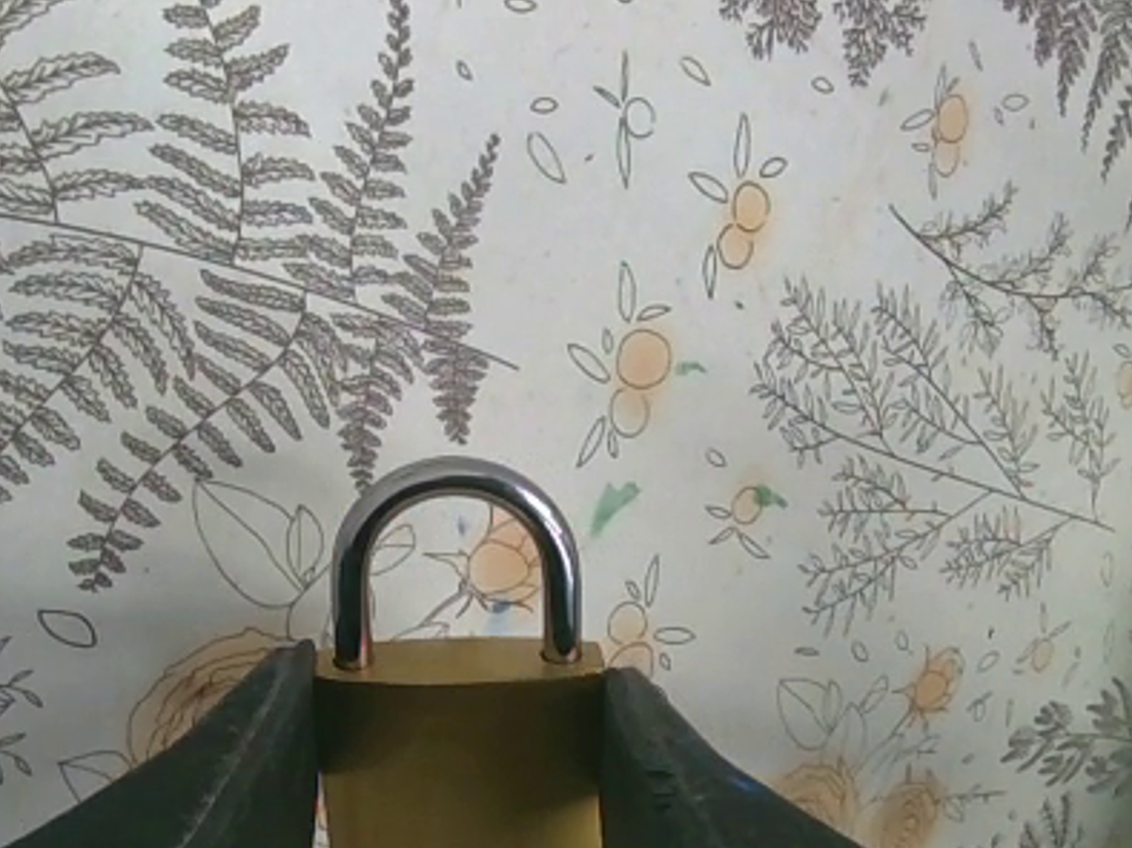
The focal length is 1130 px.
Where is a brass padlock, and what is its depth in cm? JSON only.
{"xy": [457, 743], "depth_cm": 13.2}
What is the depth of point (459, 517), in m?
0.19
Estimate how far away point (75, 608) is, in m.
0.16
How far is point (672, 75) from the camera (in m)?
0.19
